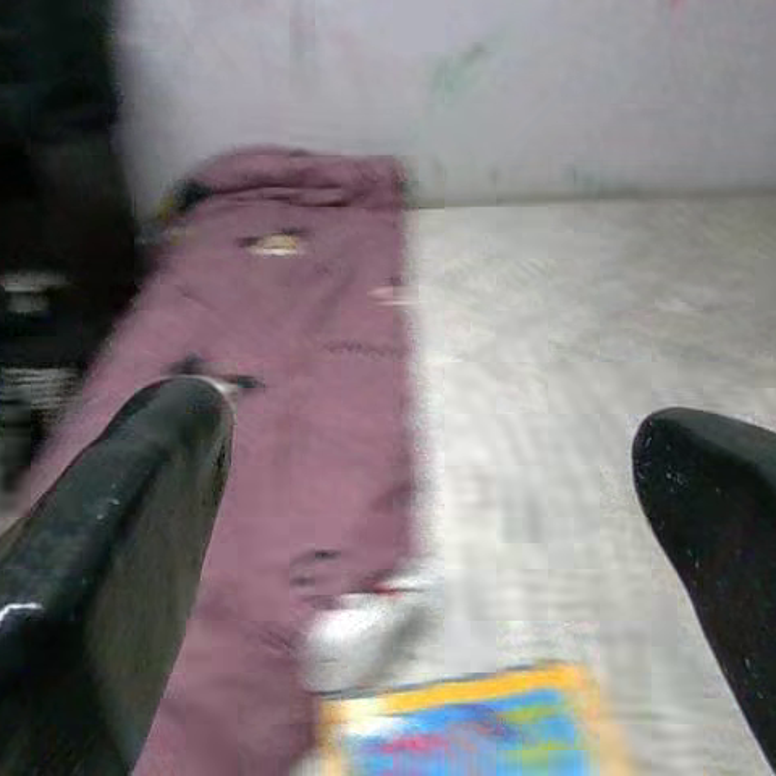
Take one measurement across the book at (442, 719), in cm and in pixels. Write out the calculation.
True size ~ 19.7 cm
Edges: (322, 719), (607, 719)
Size in pixels = 607 - 322 = 285 px
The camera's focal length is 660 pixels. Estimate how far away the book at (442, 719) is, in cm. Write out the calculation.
Distance = focal length * true size / size in pixels = 660 * 19.7 / 285 = 45.6 cm
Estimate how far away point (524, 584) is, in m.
0.556
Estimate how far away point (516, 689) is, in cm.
46.9
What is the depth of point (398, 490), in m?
0.626
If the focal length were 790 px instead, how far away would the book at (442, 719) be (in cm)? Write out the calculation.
Distance = focal length * true size / size in pixels = 790 * 19.7 / 285 = 54.6 cm
